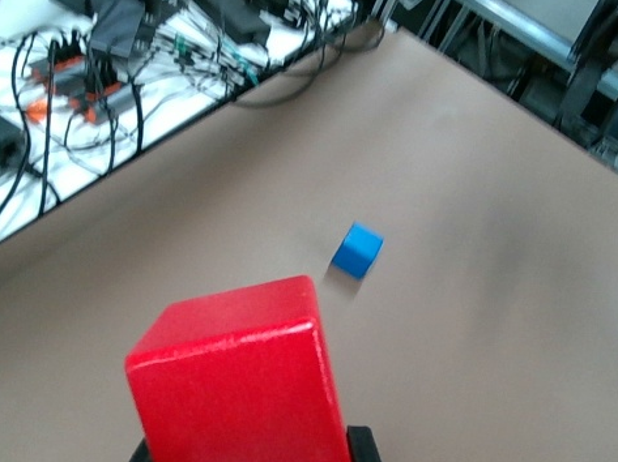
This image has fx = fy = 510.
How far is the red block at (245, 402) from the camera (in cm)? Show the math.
Physical size ≈ 4.7 cm
Opposite edges: (143, 425), (333, 383)
Size in pixels = √((333 - 143)² + (425 - 383)²) = 195 px
Depth = focal length · physical size / size in pixels = 510 · 4.7 / 195 = 12.3 cm
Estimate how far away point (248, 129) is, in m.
0.86
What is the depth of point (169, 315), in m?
0.15
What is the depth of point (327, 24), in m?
1.16
